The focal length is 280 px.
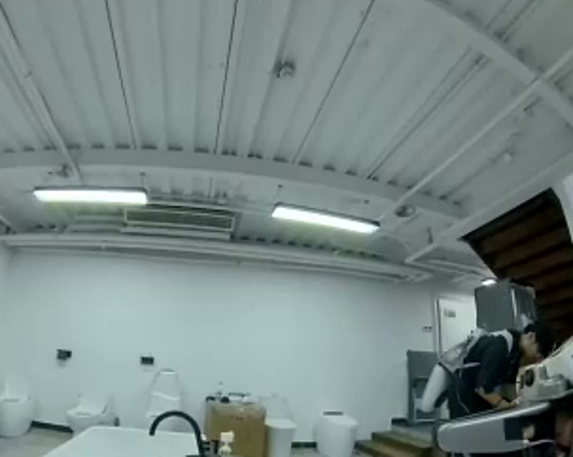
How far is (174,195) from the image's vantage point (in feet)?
10.42

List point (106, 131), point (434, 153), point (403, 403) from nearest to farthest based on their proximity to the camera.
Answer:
point (106, 131), point (434, 153), point (403, 403)

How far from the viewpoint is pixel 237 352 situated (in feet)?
11.24

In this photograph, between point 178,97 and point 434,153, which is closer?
point 178,97

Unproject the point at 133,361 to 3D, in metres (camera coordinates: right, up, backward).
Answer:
(-1.858, -1.608, -2.907)

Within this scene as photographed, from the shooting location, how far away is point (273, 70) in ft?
6.63

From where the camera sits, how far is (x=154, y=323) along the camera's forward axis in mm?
3228

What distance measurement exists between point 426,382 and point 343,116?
3.84 meters

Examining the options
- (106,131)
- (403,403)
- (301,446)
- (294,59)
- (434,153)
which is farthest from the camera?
(403,403)

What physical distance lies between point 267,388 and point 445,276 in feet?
12.51

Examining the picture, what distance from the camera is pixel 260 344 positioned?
357.3 cm

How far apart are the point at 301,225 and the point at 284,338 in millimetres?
1538

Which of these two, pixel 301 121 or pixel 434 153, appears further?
pixel 434 153

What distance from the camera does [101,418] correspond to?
6.860ft

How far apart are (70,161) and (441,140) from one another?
10.537 feet

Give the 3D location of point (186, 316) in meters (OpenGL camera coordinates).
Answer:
(-1.273, -1.114, -3.418)

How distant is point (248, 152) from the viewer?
2698mm

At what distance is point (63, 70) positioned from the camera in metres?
1.64

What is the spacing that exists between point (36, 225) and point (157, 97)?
2.89 m

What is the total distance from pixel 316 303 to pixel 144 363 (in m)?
2.54

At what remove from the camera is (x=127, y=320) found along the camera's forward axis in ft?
10.26

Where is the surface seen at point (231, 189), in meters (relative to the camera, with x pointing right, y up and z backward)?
(-0.585, 0.439, -3.207)

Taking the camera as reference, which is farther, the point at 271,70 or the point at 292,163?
the point at 292,163
